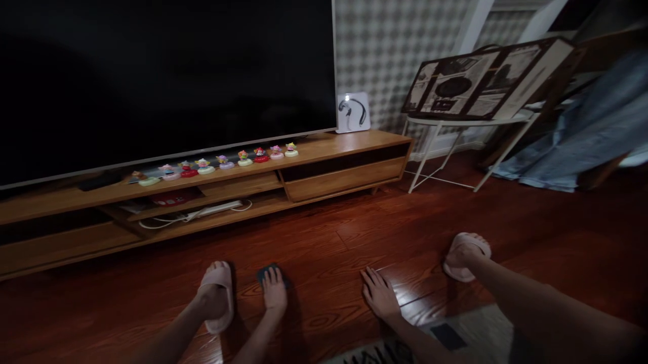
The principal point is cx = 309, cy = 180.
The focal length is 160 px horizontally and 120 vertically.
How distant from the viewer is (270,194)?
856mm

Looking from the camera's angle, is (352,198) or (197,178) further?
(352,198)

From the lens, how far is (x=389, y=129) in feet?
3.56

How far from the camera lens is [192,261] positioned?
702 millimetres

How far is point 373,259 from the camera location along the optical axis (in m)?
0.63

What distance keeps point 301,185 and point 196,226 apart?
0.52 m

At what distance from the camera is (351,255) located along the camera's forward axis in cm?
65.2

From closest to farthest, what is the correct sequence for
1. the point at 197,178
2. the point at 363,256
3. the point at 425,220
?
1. the point at 197,178
2. the point at 363,256
3. the point at 425,220

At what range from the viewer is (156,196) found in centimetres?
58.7

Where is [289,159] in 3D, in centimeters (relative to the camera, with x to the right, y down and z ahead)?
(-7.9, -11.2, 62.4)

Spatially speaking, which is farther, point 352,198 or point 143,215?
point 352,198

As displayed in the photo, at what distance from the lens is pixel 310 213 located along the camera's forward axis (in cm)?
89.2

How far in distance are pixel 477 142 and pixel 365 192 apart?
4.424 feet

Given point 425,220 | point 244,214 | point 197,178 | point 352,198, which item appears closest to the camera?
point 197,178

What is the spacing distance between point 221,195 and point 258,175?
0.20m

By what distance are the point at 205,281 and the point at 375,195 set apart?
3.116 ft

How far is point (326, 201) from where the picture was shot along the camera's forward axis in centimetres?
98.1

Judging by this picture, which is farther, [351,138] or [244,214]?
[351,138]

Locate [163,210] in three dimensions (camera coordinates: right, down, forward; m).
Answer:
(-0.579, 0.157, 0.627)

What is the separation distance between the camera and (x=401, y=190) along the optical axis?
1007 mm

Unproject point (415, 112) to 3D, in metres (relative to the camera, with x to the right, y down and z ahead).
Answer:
(0.528, -0.452, 0.795)

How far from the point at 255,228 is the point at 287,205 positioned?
0.932 ft

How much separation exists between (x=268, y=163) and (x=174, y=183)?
33.6 cm
